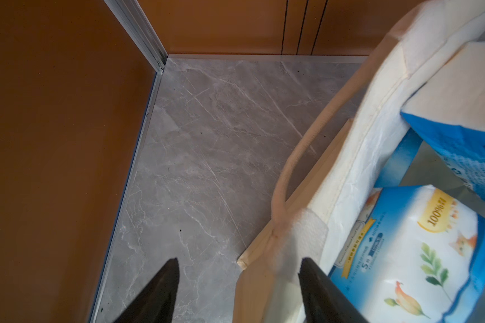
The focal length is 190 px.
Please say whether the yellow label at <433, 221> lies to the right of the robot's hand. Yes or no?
yes
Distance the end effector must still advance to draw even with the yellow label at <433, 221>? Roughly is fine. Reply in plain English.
Estimated 39 mm.
